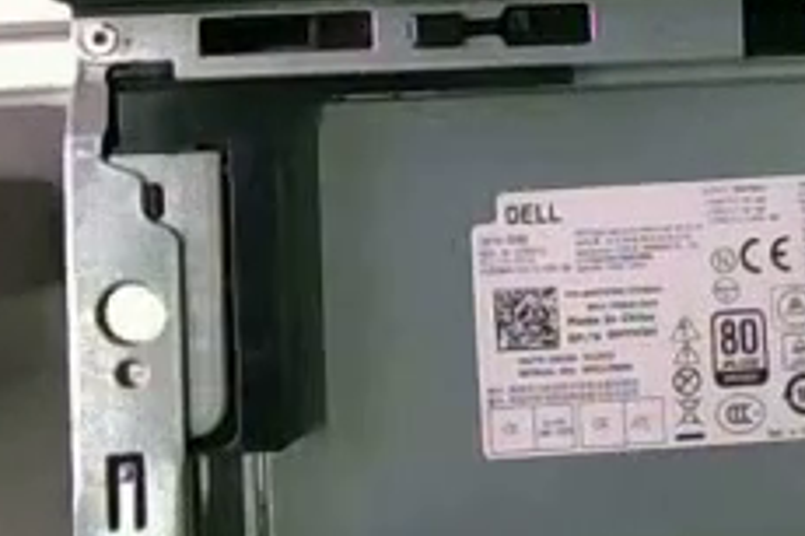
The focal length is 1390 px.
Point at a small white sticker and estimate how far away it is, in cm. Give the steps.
Pixel: (729, 310)
Edges: (708, 184), (723, 447)
Size in pixels = √((723 - 708)² + (447 - 184)²) = 263 px
Real size ≈ 4.2 cm
Distance = focal length × real size / size in pixels = 1390 × 4.2 / 263 = 22.2 cm
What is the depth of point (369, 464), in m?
0.221
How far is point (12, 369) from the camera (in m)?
0.372
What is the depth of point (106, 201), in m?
0.207
